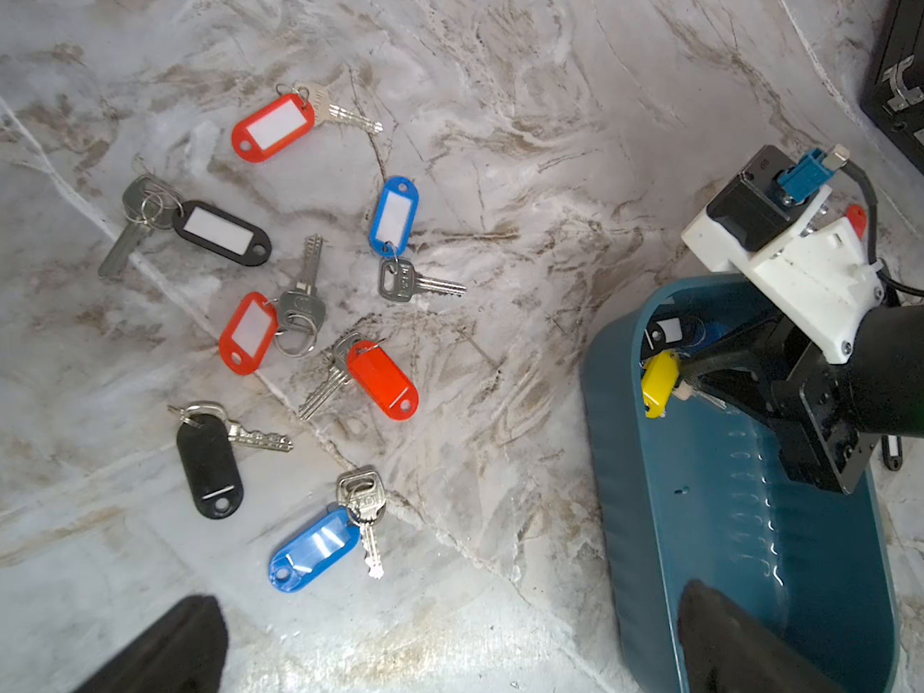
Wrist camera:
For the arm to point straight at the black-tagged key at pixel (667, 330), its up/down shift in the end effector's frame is 4.7 centimeters down.
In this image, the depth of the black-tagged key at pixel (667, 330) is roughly 31.8 centimeters.
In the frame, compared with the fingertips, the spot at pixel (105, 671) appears lower.
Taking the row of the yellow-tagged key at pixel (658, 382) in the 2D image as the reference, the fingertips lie below it.
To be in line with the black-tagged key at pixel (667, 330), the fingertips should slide 14.3 centimeters right.
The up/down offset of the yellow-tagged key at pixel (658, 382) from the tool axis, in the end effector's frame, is 6.9 centimeters down.
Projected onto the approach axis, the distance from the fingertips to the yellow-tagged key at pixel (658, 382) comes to 19.9 centimeters.
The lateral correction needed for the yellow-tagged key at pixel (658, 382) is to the right.
